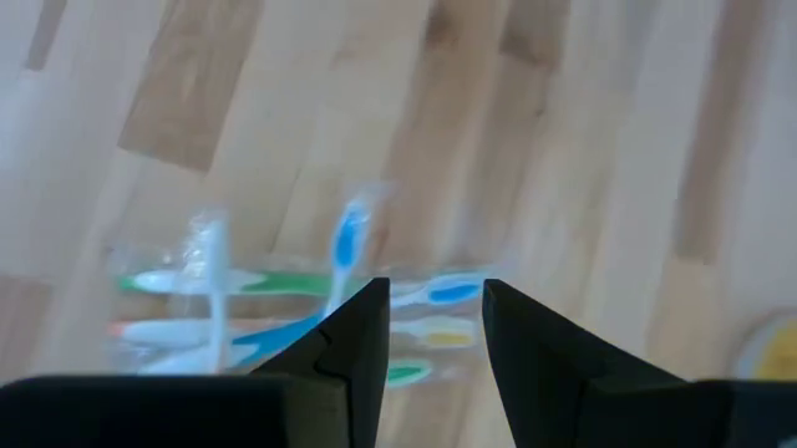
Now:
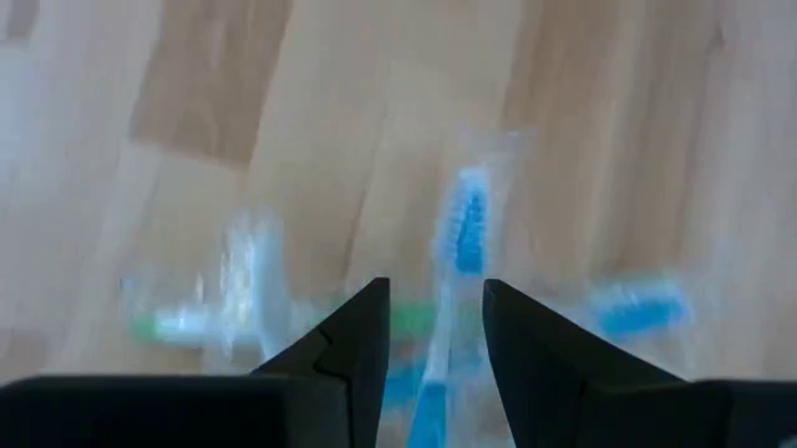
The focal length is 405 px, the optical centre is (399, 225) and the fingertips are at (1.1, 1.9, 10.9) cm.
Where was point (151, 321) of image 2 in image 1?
[130, 279]
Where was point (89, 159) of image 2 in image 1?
[87, 160]
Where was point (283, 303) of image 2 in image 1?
[227, 270]
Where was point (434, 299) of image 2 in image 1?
[329, 275]
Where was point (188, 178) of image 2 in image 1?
[162, 179]
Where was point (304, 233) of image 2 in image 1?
[244, 223]
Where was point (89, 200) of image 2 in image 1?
[85, 190]
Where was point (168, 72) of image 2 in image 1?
[151, 102]
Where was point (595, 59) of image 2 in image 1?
[456, 118]
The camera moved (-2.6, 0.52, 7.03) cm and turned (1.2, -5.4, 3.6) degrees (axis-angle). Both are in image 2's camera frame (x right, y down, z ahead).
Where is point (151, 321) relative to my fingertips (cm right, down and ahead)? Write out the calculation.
Match in image 1: (130, 279)
Lens distortion: small
With the camera's turn undone = (130, 279) rotated by (-1.2, 5.4, -3.6) degrees = (185, 299)
Parallax in x = 185 − 151 = 34 px
Pixels from centre = 185 − 399 = -214 px
Depth = (focal length × move right − pixels from centre × move ahead) / parallax = (405 × (-2.6) − (-214) × 7.03) / 34 = (-1053 − (-1504.42)) / 34 = 451.42 / 34 = 13.3 cm
Right of the camera = (x − centre x) × depth / focal length = (151 − 399) × 13.3 / 405 = -8.1 cm
Down from the camera = (y − centre y) × depth / focal length = (321 − 225) × 13.3 / 405 = 3.2 cm
From the fingertips = (right, down, depth) − fingertips = (-8.1, 3.2, 13.3) − (1.1, 1.9, 10.9) = (-9.2, 1.3, 2.4) cm
Would the fingertips close on that exact spot? no
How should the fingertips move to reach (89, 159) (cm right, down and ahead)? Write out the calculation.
Match in image 1: (87, 160)
Lens distortion: small
With the camera's turn undone = (87, 160) rotated by (-1.2, 5.4, -3.6) degrees = (142, 190)
Parallax in x = 142 − 89 = 53 px
Pixels from centre = 142 − 399 = -257 px
Depth = (focal length × move right − pixels from centre × move ahead) / parallax = (405 × (-2.6) − (-257) × 7.03) / 53 = (-1053 − (-1806.71)) / 53 = 753.71 / 53 = 14.2 cm
Right of the camera ≈ -11.0 cm
Down from the camera ≈ -2.3 cm
From the fingertips = (right, down, depth) − fingertips = (-11.0, -2.3, 14.2) − (1.1, 1.9, 10.9) = (-12.1, -4.2, 3.3) cm
Would the fingertips close on that exact spot? no
